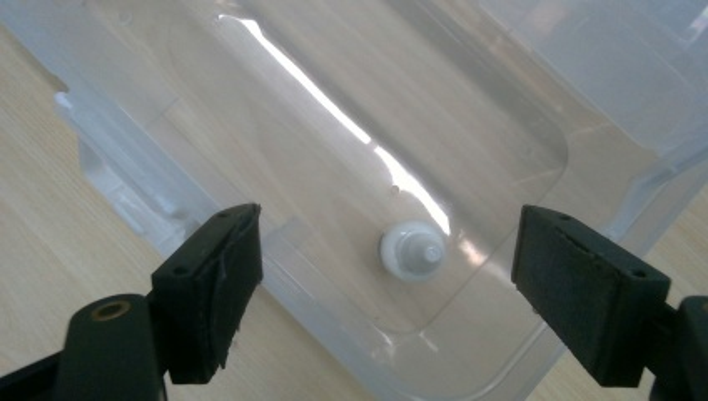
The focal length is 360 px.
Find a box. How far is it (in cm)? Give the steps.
Pixel: (369, 114)
Edge pixels: (109, 199), (688, 199)
Span in pixels = 688 − 109 = 579 px
True span ≈ 34.7 cm
Depth = focal length × true span / span in pixels = 360 × 34.7 / 579 = 21.6 cm
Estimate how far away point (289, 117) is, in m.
0.234
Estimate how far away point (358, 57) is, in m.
0.240
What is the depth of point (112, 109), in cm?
13.4
